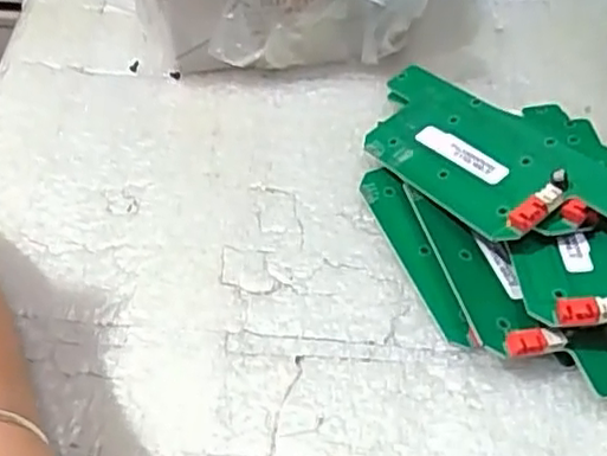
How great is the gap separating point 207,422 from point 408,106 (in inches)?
6.91

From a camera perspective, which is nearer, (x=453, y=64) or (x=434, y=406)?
(x=434, y=406)

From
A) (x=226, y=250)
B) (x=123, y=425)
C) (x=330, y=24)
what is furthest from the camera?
(x=330, y=24)

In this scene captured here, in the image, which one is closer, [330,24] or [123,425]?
[123,425]

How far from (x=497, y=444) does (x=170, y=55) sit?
24.1cm

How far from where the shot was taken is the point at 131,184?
0.35m

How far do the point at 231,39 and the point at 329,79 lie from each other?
56 mm

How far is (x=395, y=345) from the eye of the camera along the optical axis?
30.4 cm

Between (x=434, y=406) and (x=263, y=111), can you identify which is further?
(x=263, y=111)

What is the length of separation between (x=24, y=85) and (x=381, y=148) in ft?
0.62

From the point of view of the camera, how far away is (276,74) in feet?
1.27

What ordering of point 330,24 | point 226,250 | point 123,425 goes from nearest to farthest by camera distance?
1. point 123,425
2. point 226,250
3. point 330,24

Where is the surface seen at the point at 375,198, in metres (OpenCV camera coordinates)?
(0.033, -0.013, 0.344)

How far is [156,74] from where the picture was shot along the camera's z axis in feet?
1.29

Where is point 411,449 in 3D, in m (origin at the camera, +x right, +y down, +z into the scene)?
(0.040, 0.082, 0.281)

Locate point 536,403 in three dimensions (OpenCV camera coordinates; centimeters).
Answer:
(8.9, 6.7, 29.2)

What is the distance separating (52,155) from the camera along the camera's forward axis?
358 millimetres

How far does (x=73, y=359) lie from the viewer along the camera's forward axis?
0.30 metres

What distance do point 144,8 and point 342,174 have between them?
12.3 cm

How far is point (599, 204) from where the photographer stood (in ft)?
0.96

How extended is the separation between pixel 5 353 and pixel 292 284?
12.2cm

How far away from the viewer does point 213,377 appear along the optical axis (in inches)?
11.75

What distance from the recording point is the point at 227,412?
0.29m
